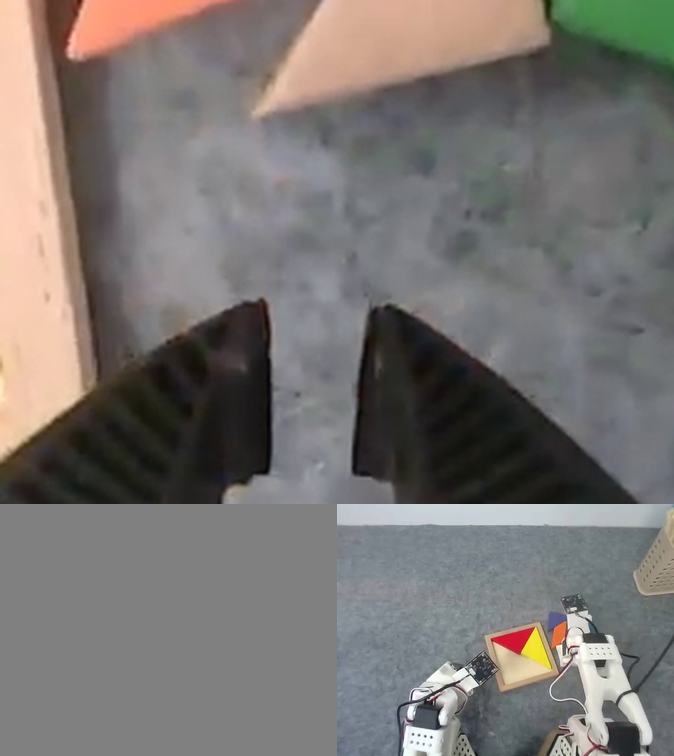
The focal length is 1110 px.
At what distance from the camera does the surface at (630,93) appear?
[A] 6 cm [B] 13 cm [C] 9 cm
B
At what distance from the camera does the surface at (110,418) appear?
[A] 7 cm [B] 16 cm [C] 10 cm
C
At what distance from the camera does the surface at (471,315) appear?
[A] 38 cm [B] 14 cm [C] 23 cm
B
